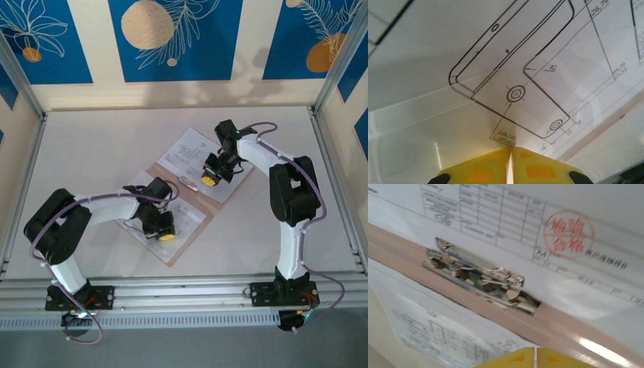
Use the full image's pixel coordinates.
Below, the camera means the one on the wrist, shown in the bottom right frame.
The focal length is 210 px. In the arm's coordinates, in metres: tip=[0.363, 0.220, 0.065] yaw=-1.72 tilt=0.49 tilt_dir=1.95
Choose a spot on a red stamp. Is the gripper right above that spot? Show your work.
Red stamp: pixel (569, 233)
Spot straight below the gripper: (568, 291)
Error right in the picture ≈ -0.004 m
Error up in the picture ≈ 0.038 m
Picture right, in the arm's axes = (cos(yaw), sin(yaw)) = (cos(-1.72), sin(-1.72)) = (-0.149, -0.989)
Picture up, in the arm's axes = (-sin(yaw), cos(yaw)) = (0.989, -0.149)
Move = error right · picture right + error up · picture up = -0.004 · (-0.149, -0.989) + 0.038 · (0.989, -0.149) = (0.038, -0.002) m
Goal = tip + move = (0.363, 0.220) + (0.038, -0.002) = (0.401, 0.218) m
Distance to move = √(0.038² + (-0.002)²) = 0.038 m
Lined up (within 0.02 m)? 0.038 ≥ 0.02, so no
